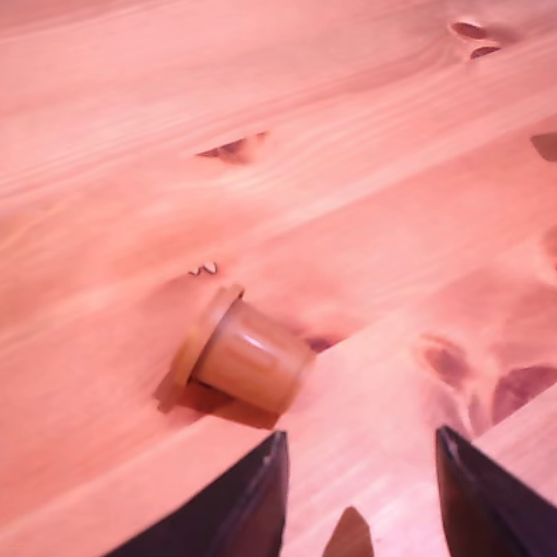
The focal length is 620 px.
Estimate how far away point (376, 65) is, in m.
0.276
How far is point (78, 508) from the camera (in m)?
0.152
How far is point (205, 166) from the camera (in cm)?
22.4
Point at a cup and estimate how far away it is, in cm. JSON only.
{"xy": [238, 353], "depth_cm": 15.6}
